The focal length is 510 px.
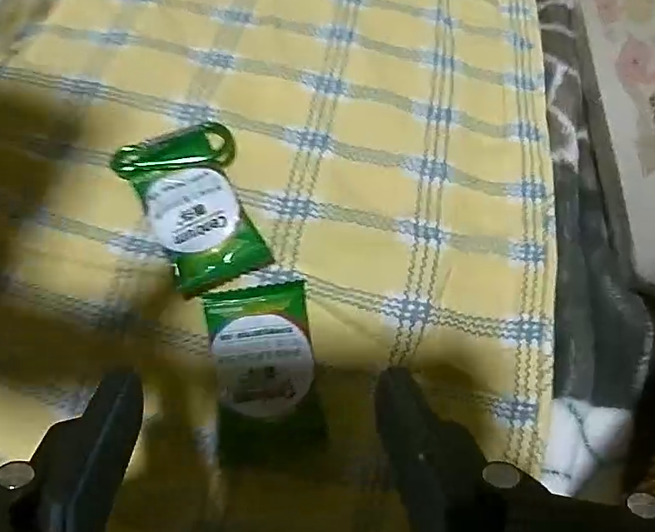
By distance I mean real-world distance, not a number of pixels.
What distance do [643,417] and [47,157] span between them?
29.4cm

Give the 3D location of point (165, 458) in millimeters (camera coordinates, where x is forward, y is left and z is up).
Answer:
(167, 56, -69)

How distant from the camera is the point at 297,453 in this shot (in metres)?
0.174

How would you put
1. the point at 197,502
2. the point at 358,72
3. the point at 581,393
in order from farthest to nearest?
the point at 358,72 → the point at 581,393 → the point at 197,502

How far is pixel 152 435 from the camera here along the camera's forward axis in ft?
0.554

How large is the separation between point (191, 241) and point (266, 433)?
72 millimetres

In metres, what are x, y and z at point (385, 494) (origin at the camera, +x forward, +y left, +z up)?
(0.177, -0.024, -0.085)

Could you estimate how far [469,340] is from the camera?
202 millimetres

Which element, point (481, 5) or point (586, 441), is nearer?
point (586, 441)

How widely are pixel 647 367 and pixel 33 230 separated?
283mm

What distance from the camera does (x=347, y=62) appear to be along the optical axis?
0.243 metres

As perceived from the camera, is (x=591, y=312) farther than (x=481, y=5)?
No

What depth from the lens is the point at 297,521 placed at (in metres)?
0.169

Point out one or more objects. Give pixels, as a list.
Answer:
- sachet strip [237, 282]

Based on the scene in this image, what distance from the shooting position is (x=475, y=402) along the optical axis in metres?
0.194

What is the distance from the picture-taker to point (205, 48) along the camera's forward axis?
22.6cm

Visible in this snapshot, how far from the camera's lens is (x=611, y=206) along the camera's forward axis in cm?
23.6

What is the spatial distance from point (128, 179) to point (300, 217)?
7.0 cm
